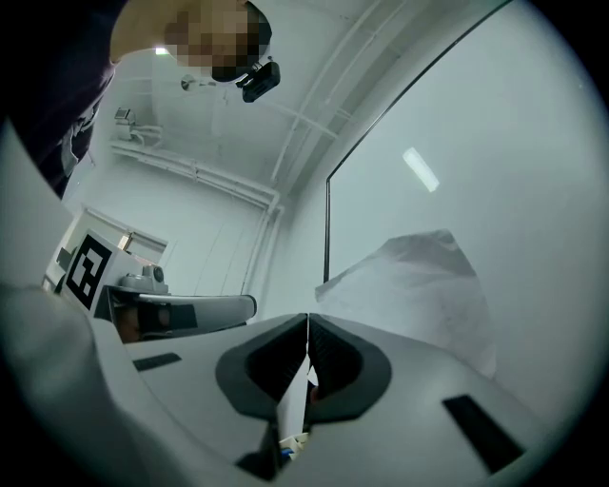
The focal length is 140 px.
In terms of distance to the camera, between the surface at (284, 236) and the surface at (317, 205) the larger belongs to the surface at (284, 236).
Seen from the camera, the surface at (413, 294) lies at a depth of 0.13 m.
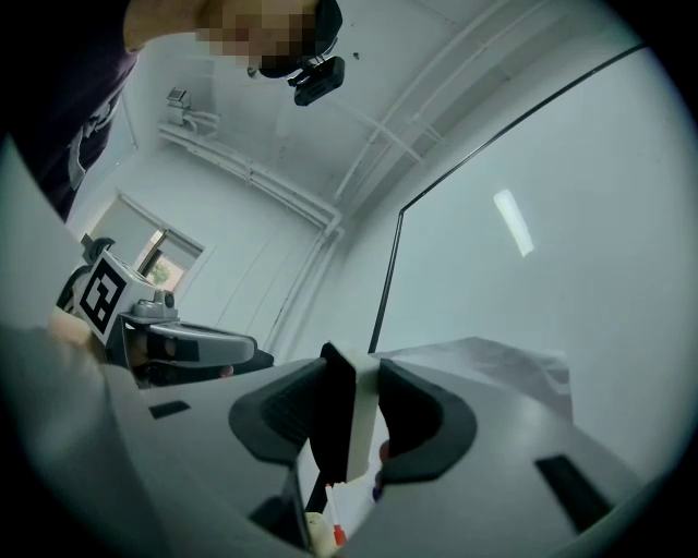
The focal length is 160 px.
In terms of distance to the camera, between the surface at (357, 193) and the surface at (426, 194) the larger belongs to the surface at (357, 193).
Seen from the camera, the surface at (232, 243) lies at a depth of 1.66 m.
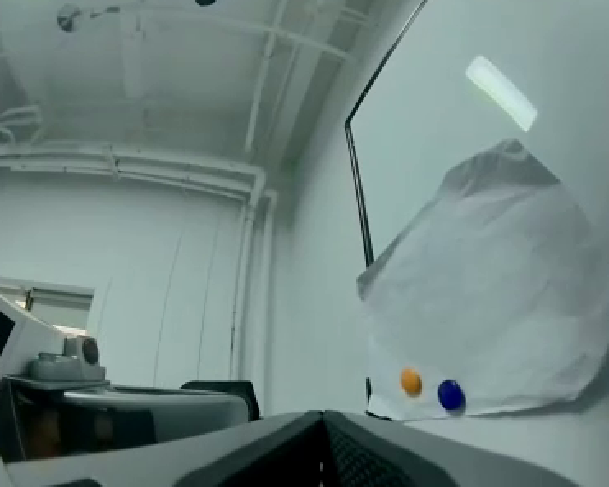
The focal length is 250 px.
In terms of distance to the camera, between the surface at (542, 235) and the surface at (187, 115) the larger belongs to the surface at (187, 115).
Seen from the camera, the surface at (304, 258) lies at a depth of 1.85 m.
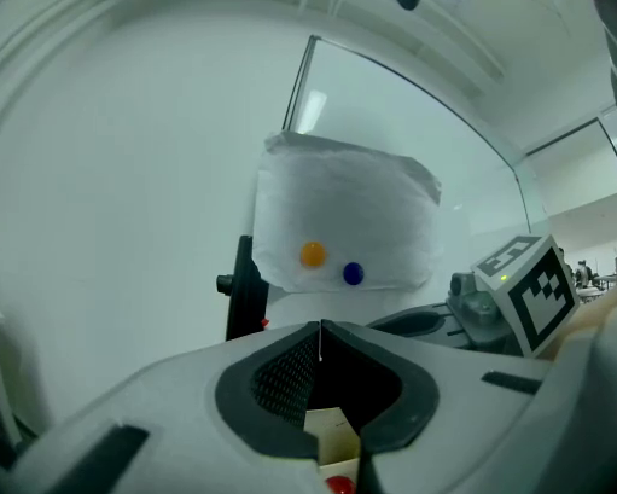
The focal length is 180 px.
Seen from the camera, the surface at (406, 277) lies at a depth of 0.25 m.
